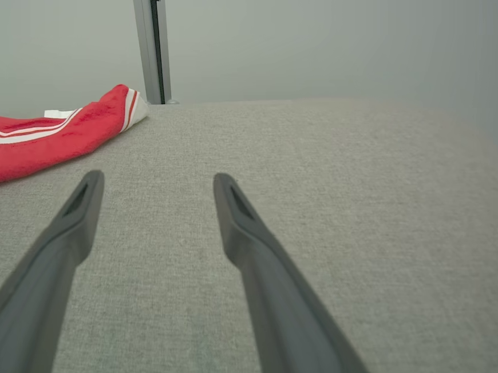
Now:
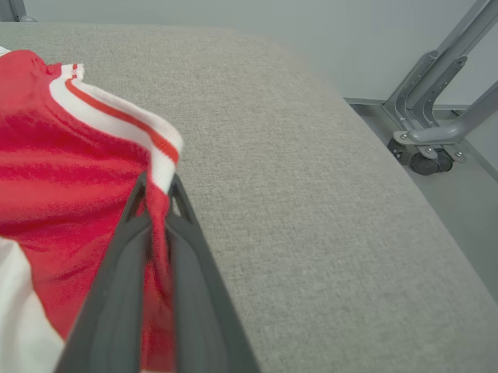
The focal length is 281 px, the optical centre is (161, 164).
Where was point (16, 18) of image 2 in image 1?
[163, 101]
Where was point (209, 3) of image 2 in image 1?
[333, 78]
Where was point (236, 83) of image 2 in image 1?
[414, 142]
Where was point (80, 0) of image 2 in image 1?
[217, 85]
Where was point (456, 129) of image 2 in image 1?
out of view
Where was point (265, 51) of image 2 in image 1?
[427, 115]
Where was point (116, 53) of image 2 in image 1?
[294, 122]
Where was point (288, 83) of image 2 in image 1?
[464, 141]
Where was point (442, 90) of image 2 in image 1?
out of view
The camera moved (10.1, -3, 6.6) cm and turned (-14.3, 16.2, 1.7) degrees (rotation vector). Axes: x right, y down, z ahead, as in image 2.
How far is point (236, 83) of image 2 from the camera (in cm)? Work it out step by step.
Match in image 1: (414, 142)
Lens distortion: too large to triangulate
Depth ≈ 25.4 cm
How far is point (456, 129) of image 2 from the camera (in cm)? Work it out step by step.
Match in image 1: out of view, so can't triangulate
Depth ≈ 71.3 cm
